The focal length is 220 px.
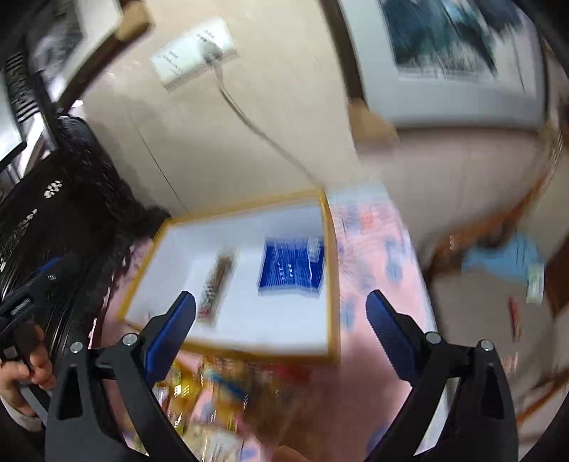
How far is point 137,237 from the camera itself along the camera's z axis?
559 millimetres

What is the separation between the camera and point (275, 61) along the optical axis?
0.309 m

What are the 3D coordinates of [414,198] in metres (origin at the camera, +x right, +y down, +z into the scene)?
(0.350, -0.091, 0.498)

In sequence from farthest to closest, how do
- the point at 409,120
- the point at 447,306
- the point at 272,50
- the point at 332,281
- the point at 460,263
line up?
the point at 460,263 > the point at 447,306 > the point at 409,120 > the point at 272,50 > the point at 332,281

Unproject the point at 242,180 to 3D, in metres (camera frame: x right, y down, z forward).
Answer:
(-0.096, -0.126, 0.506)

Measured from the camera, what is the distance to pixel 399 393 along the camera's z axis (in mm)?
188

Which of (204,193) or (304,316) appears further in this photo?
(204,193)

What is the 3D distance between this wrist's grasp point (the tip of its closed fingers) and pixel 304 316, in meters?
0.205

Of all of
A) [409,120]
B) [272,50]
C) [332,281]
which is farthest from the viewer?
[409,120]

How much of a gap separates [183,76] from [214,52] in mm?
84

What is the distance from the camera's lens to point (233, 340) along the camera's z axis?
0.314 metres

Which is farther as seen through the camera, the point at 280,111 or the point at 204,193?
the point at 204,193

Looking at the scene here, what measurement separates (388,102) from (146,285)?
0.551 meters

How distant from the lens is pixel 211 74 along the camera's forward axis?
32.5 cm

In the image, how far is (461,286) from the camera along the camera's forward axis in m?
0.451

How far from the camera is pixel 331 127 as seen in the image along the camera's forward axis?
15.66 inches

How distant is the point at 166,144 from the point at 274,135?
10.23 inches

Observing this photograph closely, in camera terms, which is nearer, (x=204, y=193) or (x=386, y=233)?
(x=386, y=233)

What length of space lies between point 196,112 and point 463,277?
812 millimetres

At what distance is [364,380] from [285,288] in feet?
0.635

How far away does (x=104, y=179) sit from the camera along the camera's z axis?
16.20 inches

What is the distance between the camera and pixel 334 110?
14.67 inches

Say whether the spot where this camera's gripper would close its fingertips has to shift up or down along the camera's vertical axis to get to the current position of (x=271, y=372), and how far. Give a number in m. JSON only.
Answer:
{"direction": "down", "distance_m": 0.142}

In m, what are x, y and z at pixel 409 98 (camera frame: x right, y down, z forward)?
(0.236, -0.251, 0.300)

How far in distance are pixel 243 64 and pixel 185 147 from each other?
0.233 meters

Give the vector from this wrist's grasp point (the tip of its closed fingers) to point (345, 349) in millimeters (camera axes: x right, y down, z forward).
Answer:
(85, 122, 128)

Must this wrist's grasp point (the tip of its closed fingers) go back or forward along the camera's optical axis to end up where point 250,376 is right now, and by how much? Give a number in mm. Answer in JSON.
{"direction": "forward", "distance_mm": 103}
